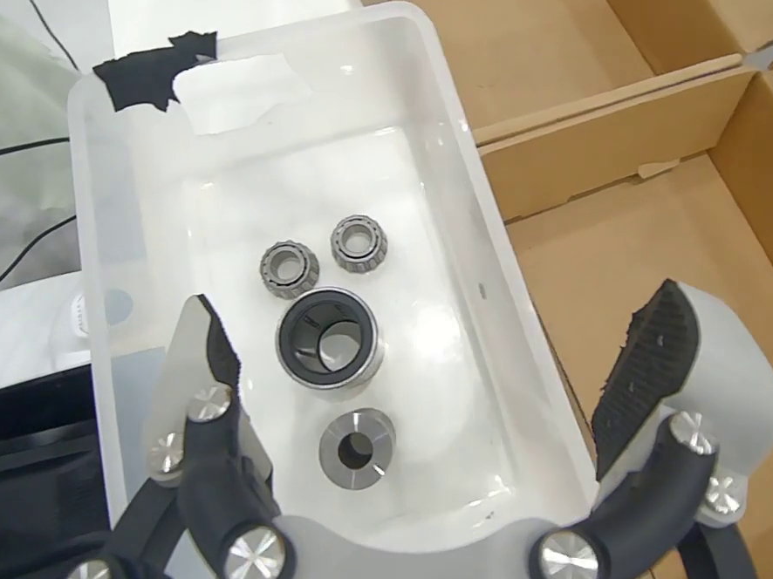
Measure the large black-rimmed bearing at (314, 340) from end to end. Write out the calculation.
Physical span: about 5.1 cm
Edges: (277, 349), (376, 327)
Span in pixels = sqrt((376 - 277)^2 + (349 - 327)^2) = 101 px
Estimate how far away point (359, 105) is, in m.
0.290
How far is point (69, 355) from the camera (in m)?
0.478
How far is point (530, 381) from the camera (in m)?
0.199
